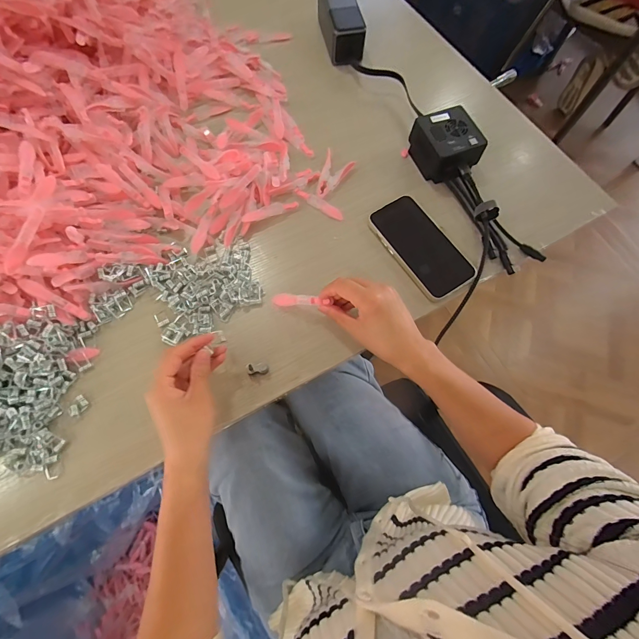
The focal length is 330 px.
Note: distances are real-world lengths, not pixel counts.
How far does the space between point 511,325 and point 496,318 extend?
57 mm

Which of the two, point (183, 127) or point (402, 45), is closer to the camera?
point (183, 127)

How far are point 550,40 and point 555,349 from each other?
4.430ft

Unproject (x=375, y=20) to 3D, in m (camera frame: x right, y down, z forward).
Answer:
(0.106, -0.564, 0.625)

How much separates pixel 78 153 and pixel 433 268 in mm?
477

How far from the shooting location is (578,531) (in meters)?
0.23

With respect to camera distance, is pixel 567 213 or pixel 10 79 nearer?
pixel 10 79

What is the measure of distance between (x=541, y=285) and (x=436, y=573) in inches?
50.34

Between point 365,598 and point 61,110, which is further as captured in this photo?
point 61,110

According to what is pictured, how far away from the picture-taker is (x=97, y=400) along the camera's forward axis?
14.21 inches

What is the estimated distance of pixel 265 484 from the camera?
0.40 metres

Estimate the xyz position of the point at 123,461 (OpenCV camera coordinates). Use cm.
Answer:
(-20.6, 14.9, 34.1)

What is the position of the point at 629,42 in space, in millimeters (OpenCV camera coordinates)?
(958, -854, 1026)

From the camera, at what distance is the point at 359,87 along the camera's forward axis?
53.4cm

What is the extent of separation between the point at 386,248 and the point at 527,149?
31.9 cm

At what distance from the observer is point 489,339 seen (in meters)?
1.19

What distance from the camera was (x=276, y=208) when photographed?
0.44 meters

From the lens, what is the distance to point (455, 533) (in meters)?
0.27

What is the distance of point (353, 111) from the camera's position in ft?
1.77

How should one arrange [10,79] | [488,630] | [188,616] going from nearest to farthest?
[488,630], [188,616], [10,79]

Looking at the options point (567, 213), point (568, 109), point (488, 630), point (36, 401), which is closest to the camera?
point (488, 630)

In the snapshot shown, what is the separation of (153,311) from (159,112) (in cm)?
29.8

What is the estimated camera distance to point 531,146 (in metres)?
0.52
